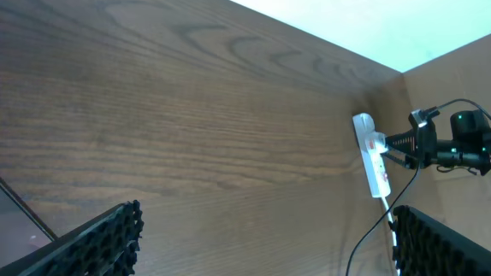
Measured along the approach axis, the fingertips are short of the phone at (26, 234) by 4.2 inches.
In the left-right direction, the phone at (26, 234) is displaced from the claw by 8.7 inches left.
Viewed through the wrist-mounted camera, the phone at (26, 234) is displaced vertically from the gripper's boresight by 5.0 inches down.
